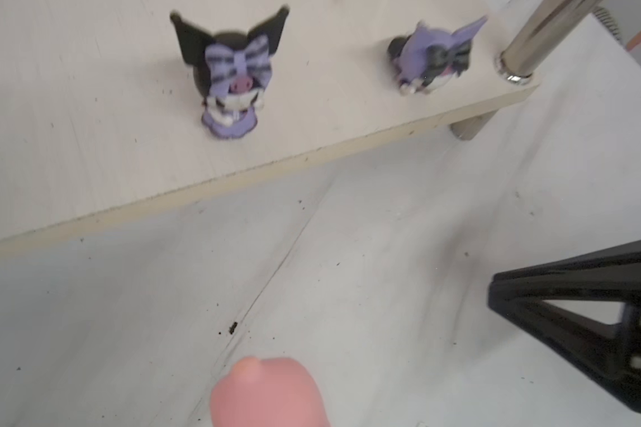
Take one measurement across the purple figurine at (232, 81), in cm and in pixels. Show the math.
Actual size ≈ 5.2 cm
Edge pixels: (230, 31), (236, 137)
Size in the image = √((236 − 230)² + (137 − 31)²) = 106 px
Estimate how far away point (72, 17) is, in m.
0.234
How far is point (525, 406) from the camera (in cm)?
25.7
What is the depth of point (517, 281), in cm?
20.8
